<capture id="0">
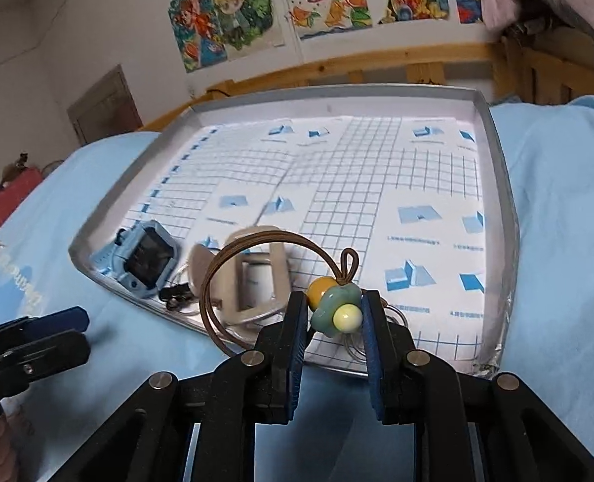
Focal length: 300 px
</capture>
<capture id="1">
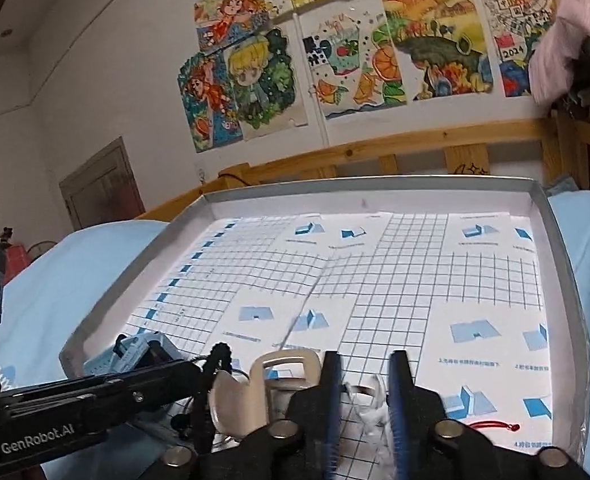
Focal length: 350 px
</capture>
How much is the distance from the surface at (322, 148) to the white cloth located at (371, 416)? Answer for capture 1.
38.6 inches
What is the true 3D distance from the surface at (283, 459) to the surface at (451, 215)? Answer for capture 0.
6.5 inches
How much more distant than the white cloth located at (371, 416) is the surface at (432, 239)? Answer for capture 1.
4.4 inches
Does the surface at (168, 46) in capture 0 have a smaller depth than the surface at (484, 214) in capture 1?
no
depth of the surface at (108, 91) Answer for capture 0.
54.4 inches
